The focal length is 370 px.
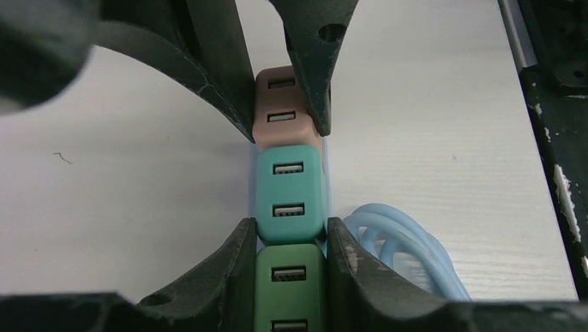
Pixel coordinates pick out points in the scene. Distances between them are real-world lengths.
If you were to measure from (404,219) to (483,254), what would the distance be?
0.058 metres

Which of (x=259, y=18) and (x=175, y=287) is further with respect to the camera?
(x=259, y=18)

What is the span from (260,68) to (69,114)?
0.140m

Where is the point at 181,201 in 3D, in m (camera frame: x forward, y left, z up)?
(0.226, 0.069, -0.022)

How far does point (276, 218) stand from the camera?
13.6cm

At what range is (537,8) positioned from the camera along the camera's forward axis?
0.268 meters

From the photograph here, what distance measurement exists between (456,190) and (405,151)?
0.126 feet

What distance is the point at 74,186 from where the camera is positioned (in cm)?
23.7

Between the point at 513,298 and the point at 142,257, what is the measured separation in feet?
0.667

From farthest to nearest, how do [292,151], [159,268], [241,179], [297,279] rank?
1. [241,179]
2. [159,268]
3. [292,151]
4. [297,279]

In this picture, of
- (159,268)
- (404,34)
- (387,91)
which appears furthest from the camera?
(404,34)

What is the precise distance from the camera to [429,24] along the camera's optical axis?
0.280 metres

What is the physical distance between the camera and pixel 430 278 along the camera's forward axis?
0.618 ft

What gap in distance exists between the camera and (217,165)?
23.6 centimetres

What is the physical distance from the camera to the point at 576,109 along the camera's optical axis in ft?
0.772

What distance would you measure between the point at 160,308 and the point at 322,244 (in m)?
0.080

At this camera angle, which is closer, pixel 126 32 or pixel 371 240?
pixel 126 32

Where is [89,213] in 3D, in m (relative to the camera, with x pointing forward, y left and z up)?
(0.227, 0.126, -0.029)

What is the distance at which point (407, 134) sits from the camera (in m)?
0.237

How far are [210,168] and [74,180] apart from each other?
89 mm

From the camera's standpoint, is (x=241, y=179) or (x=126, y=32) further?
(x=241, y=179)

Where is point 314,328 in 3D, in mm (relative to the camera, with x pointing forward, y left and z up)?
(115, -6, -51)

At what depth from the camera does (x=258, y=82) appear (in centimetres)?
16.7
